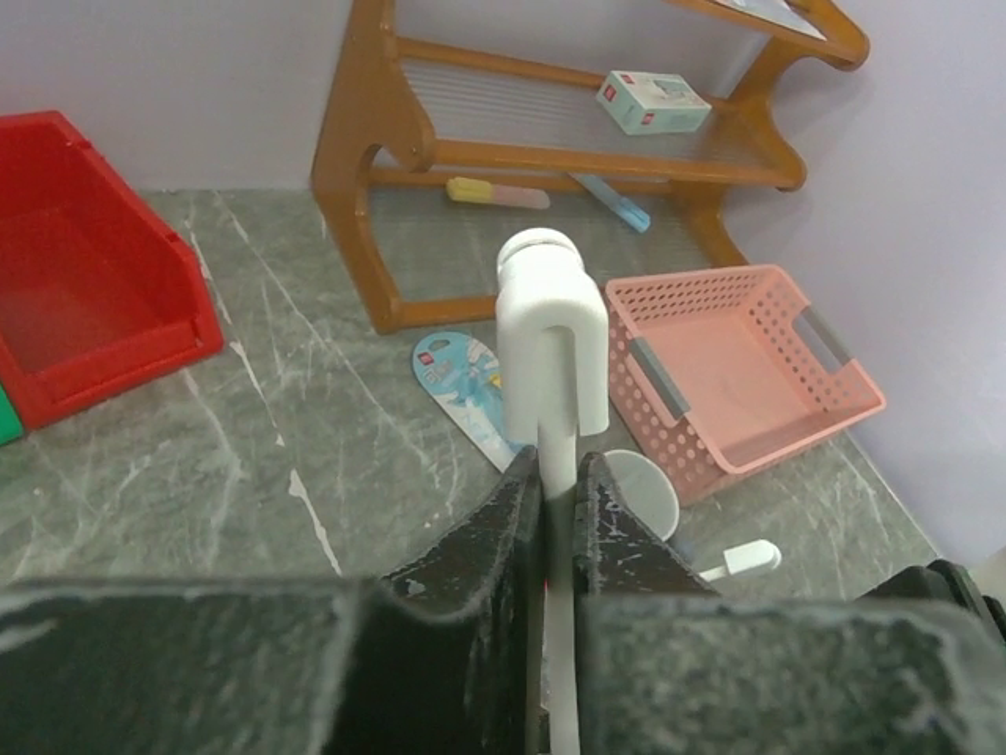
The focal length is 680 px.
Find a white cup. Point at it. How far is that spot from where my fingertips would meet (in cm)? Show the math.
Where the fingertips would meet: at (567, 461), depth: about 14.9 cm
White cup: at (638, 488), depth: about 47.0 cm
Ahead = object depth - fingertip depth = 47.0 - 14.9 = 32.1 cm
Right of the fingertips: about 3.6 cm
Down from the fingertips: about 5.6 cm
Distance = sqrt(ahead^2 + right^2 + down^2) = sqrt(32.1^2 + 3.6^2 + 5.6^2) = 32.8 cm
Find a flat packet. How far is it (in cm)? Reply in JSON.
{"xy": [458, 378], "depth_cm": 57.0}
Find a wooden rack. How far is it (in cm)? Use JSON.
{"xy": [356, 158], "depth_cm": 54.2}
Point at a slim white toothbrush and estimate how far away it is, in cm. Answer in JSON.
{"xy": [552, 338], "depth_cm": 10.3}
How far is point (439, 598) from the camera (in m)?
0.070
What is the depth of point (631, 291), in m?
0.643
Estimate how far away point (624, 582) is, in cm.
7.7
